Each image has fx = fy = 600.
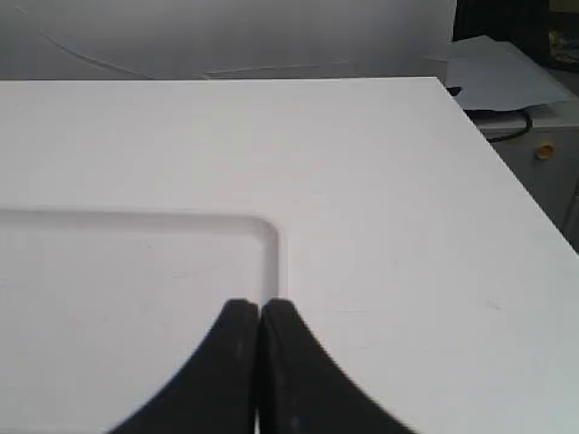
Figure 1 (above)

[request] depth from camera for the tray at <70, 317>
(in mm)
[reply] 354 mm
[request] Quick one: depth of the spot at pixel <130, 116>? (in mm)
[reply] 587 mm
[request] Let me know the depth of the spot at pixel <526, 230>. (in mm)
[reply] 453 mm
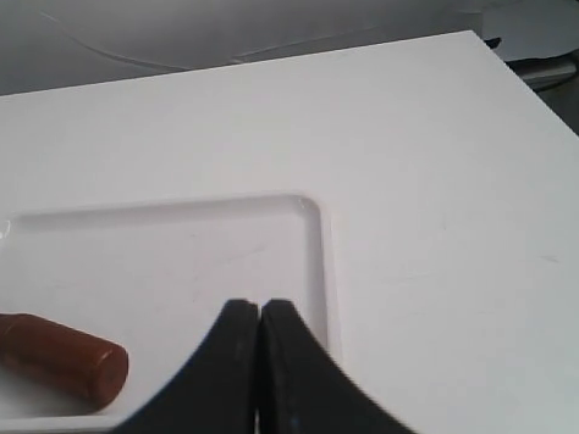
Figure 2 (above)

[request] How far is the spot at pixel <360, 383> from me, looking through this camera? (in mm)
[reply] 309 mm
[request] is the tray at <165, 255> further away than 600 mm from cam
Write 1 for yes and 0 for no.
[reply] 0
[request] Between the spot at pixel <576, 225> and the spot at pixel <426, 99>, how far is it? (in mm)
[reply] 204 mm
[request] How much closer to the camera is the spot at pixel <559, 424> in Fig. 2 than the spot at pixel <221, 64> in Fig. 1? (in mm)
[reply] 486 mm
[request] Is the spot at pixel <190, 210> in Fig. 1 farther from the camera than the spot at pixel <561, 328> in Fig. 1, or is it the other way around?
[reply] the spot at pixel <190, 210> in Fig. 1
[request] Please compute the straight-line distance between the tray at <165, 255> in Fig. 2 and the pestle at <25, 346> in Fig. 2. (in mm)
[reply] 120 mm
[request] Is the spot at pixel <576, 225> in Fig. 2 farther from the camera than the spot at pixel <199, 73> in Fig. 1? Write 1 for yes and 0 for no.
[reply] 0
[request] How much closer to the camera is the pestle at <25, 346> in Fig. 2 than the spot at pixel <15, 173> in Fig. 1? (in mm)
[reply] 185 mm
